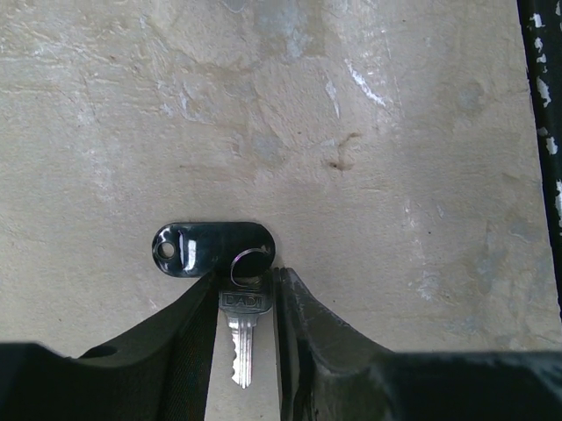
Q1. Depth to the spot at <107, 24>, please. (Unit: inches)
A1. 5.4

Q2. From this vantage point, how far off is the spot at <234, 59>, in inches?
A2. 5.5

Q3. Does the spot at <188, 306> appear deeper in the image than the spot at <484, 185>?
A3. No.

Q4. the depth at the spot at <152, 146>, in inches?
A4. 5.7

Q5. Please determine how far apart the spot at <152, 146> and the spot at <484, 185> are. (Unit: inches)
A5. 5.2

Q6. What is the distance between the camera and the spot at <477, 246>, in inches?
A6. 6.1

